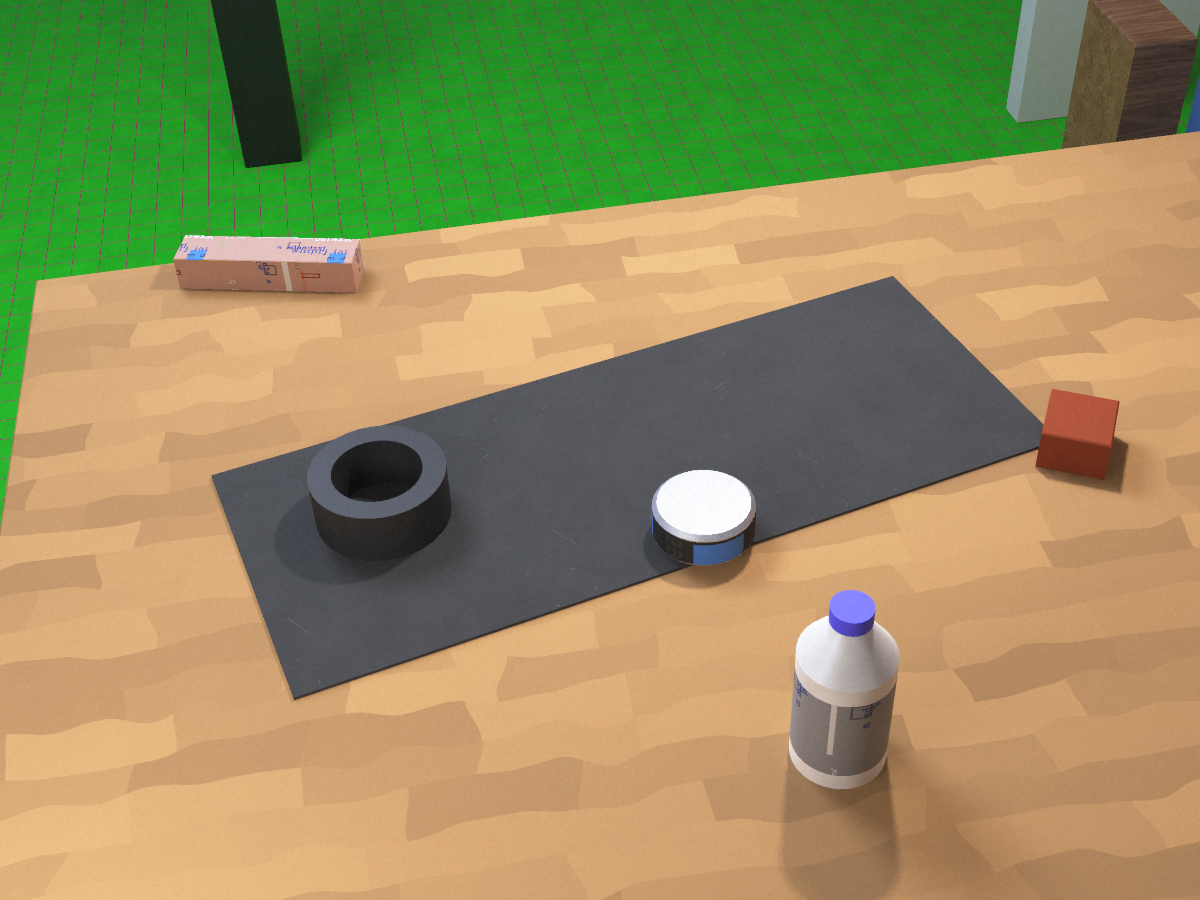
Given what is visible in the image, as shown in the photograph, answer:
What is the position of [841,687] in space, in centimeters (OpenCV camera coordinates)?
(16.0, 15.7, 104.4)

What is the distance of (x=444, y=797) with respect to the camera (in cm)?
111.9

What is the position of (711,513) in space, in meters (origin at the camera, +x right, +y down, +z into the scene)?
(0.090, 0.051, 1.273)

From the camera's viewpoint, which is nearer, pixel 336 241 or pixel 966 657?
pixel 966 657

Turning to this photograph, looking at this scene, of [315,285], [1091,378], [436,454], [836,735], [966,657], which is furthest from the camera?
[315,285]

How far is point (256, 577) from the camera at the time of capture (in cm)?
128.4

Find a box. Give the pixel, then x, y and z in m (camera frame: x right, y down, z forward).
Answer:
[269,264], at (-0.329, -0.184, 1.570)

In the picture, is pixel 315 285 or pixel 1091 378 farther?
pixel 315 285

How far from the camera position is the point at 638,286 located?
1.578m

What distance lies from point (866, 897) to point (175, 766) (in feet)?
1.639

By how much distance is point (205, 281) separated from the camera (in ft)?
5.218

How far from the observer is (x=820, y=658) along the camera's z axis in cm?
105.1

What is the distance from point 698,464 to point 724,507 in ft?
0.327

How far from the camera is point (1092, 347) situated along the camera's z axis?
148.0cm

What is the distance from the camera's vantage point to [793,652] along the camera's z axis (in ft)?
3.969

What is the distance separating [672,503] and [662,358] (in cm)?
23.9

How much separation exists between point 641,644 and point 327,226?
1.922 metres

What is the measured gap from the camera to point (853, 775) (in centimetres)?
110.4
